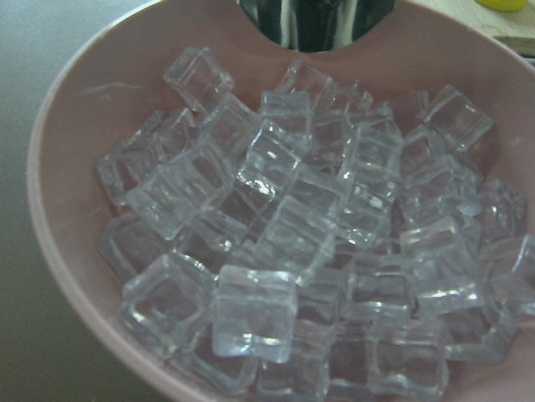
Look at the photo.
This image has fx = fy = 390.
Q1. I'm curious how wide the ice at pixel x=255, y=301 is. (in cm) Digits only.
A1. 2.5

